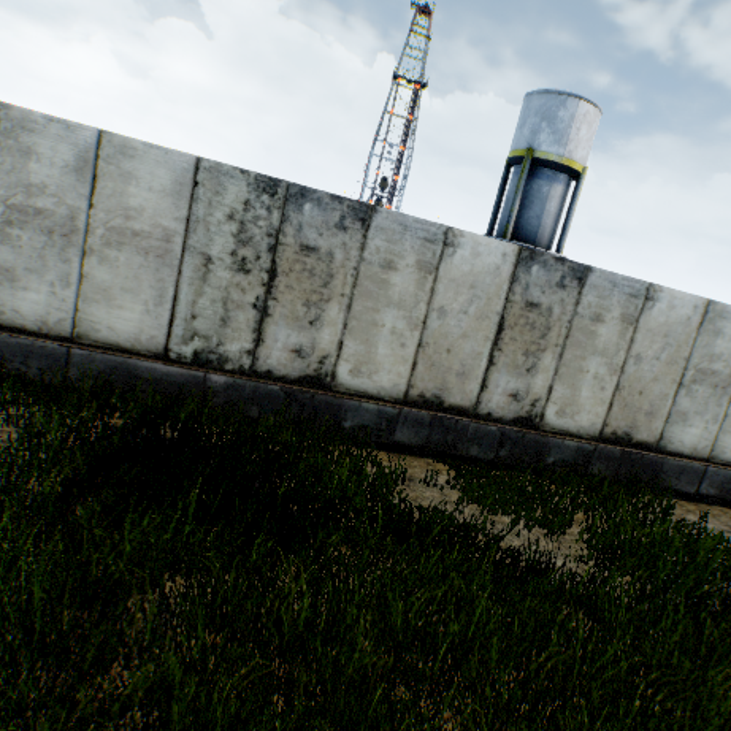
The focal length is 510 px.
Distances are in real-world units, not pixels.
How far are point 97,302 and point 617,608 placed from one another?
24.9ft

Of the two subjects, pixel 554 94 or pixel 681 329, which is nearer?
pixel 681 329

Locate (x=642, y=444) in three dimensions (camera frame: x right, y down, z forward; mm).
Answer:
(5148, 1463, 8964)

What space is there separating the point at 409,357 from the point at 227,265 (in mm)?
3072

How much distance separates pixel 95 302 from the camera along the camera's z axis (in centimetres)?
756

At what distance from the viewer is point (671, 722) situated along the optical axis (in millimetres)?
3840

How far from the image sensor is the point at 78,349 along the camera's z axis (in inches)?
302

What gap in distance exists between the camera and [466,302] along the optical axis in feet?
26.2

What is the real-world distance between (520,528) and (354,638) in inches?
149

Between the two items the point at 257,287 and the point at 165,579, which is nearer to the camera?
the point at 165,579

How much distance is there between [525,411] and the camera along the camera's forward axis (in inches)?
338

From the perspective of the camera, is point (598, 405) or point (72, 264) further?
point (598, 405)

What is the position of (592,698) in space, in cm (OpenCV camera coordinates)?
(175, 255, 382)

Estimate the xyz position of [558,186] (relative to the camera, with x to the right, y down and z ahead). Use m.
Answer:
(10.05, -9.30, 25.08)

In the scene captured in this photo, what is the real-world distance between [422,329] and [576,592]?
14.0 feet

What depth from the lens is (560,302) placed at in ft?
26.7

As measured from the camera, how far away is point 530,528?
6829mm

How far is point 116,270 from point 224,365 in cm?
196

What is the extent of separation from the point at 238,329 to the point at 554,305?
16.5ft

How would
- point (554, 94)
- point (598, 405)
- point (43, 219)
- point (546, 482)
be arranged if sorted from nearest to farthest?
point (43, 219)
point (546, 482)
point (598, 405)
point (554, 94)

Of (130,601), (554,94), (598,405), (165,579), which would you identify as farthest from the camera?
(554,94)

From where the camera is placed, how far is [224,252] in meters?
7.52

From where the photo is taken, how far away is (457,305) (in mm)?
7992
